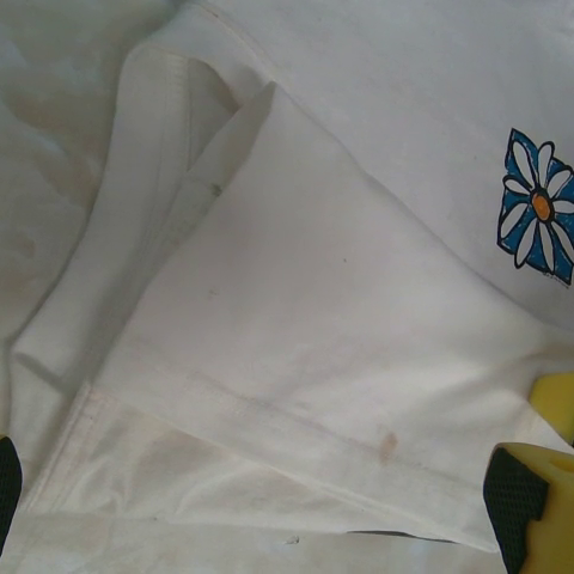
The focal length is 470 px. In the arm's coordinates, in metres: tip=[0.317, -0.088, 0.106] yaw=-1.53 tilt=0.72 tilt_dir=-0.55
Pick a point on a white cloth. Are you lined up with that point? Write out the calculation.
White cloth: pixel (331, 331)
Spot straight below the gripper: (143, 409)
Error right in the image ≈ 0.083 m
Error up in the image ≈ 0.031 m
Image right, in the arm's axes = (cos(yaw), sin(yaw)) = (cos(-1.53), sin(-1.53)) = (0.041, -0.999)
Image up, in the arm's axes = (-sin(yaw), cos(yaw)) = (0.999, 0.041)
Move = error right × image right + error up × image up = 0.083 × (0.041, -0.999) + 0.031 × (0.999, 0.041) = (0.034, -0.082) m
Target = tip + move = (0.317, -0.088) + (0.034, -0.082) = (0.351, -0.170) m
Distance to move = √(0.034² + (-0.082)²) = 0.089 m
Lined up (within 0.02 m)? 0.089 ≥ 0.02, so no
